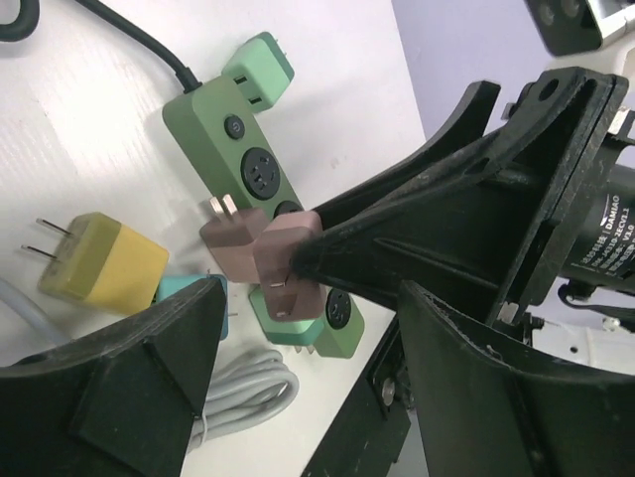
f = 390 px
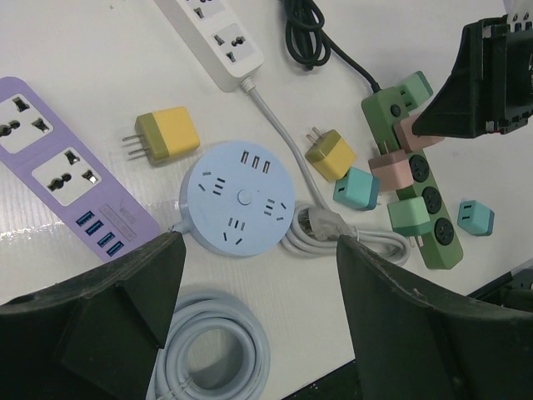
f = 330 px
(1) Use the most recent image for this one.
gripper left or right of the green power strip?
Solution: left
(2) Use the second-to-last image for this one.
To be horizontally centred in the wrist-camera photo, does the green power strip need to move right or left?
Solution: right
